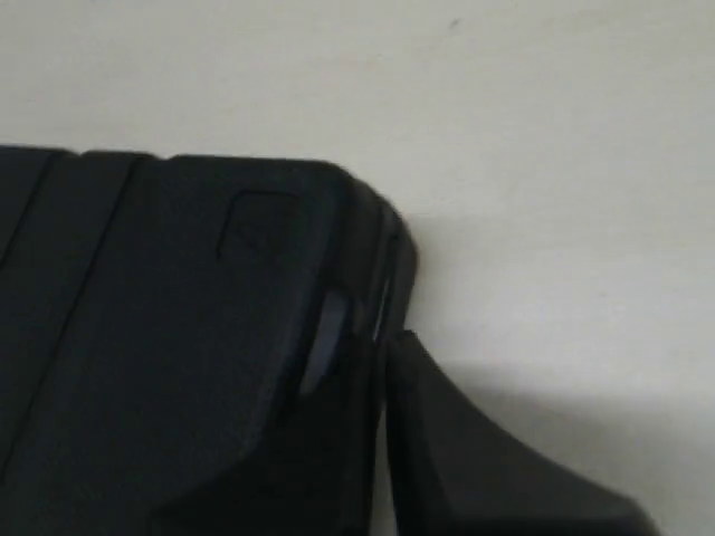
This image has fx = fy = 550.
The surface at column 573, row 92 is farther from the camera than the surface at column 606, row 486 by 1.7 inches.
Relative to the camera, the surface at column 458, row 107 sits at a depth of 7.9 inches.
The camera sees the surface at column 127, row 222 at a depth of 5.5 inches.
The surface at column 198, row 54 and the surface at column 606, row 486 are 9.5 inches apart.
